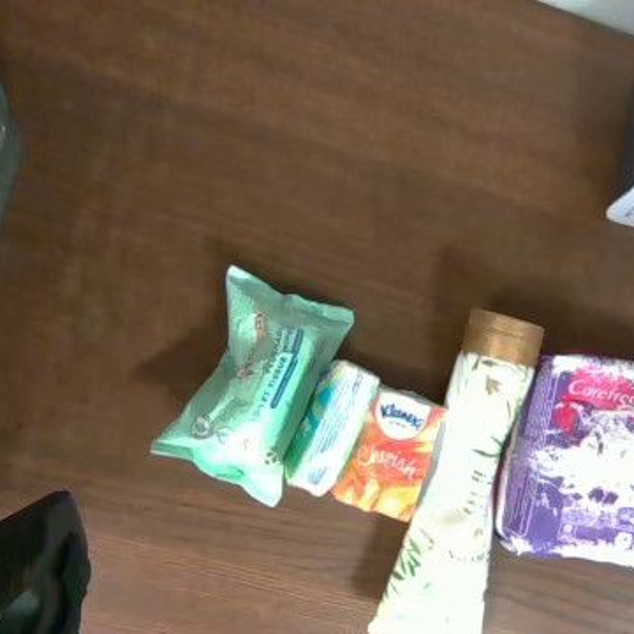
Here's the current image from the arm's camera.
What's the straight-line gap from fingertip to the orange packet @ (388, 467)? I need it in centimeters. 25.9 cm, roughly.
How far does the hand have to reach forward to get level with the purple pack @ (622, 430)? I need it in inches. It's 7.9 in.
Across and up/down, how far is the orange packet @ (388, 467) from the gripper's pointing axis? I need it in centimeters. Move the gripper 1.0 cm to the right and 16.2 cm down.
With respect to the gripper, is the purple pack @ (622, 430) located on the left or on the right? right
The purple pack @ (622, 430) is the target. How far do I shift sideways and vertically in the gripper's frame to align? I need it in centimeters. The alignment correction needed for the purple pack @ (622, 430) in gripper coordinates is 14.7 cm to the right and 13.5 cm down.
